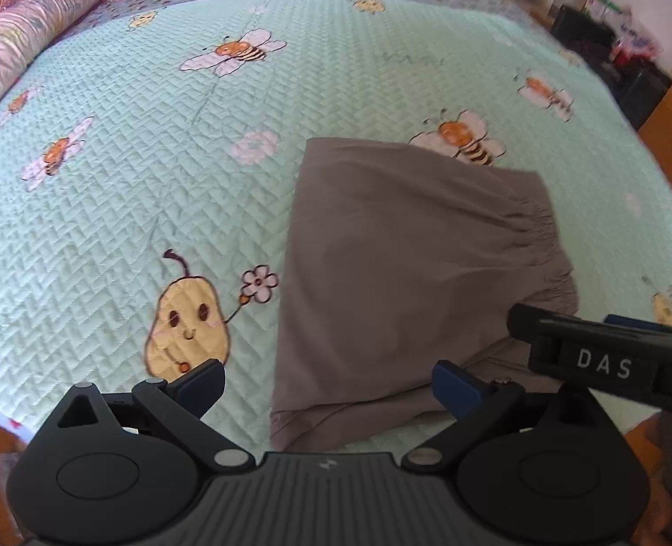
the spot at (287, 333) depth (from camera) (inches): 9.7
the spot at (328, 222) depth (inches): 10.6
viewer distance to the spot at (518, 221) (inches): 10.7
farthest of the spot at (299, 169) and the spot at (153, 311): spot at (299, 169)
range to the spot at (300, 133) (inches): 13.9
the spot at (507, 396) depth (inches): 3.4
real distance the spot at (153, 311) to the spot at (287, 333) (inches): 4.8
